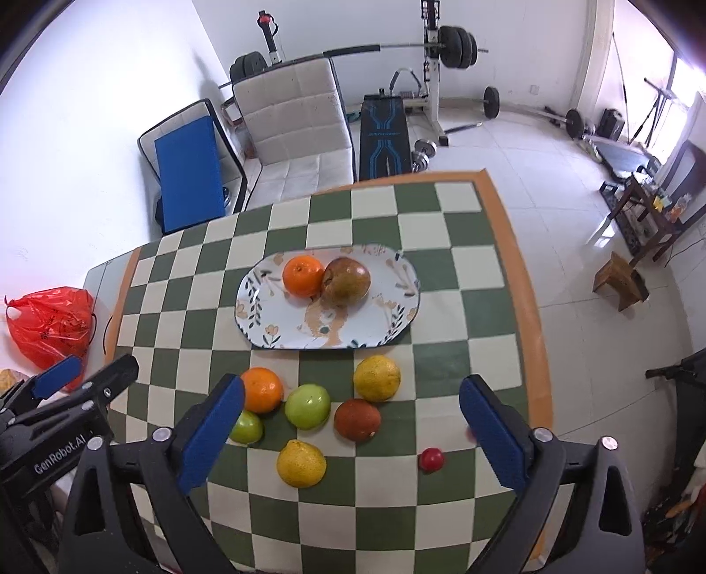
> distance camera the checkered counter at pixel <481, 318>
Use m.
0.359 m
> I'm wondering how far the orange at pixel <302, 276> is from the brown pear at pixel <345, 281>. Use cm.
6.6 cm
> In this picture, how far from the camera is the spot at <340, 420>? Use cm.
29.7 cm
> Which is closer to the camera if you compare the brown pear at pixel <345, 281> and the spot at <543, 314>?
the brown pear at pixel <345, 281>
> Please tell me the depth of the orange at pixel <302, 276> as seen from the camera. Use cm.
37.2 cm
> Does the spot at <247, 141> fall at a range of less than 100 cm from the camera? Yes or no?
no
